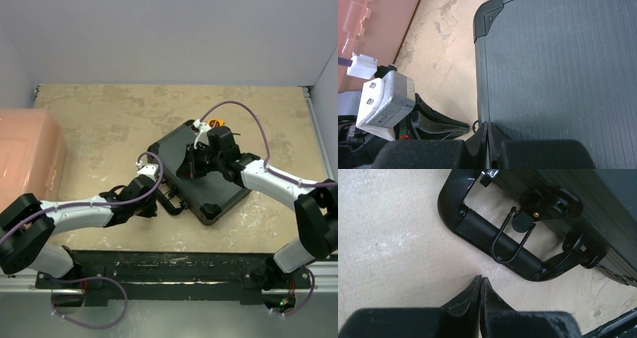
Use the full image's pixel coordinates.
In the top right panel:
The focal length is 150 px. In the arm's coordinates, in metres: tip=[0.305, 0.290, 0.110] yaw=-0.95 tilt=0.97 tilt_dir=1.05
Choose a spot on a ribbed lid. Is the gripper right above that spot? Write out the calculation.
Ribbed lid: at (563, 70)
Going straight down, the gripper lands at: (488, 123)
Offset right in the image ≈ 0.068 m
Offset up in the image ≈ 0.045 m
Image right, in the arm's axes = (cos(yaw), sin(yaw)) = (cos(-0.95), sin(-0.95)) = (0.582, -0.813)
Image up, in the arm's axes = (-sin(yaw), cos(yaw)) = (0.813, 0.582)
Move = offset right · image right + offset up · image up = 0.068 · (0.582, -0.813) + 0.045 · (0.813, 0.582) = (0.076, -0.029) m
New position = tip + move = (0.305, 0.290) + (0.076, -0.029) = (0.381, 0.261) m
Length of the move = √(0.076² + (-0.029)²) = 0.081 m
Lined up (within 0.02 m)? 0.081 ≥ 0.02, so no
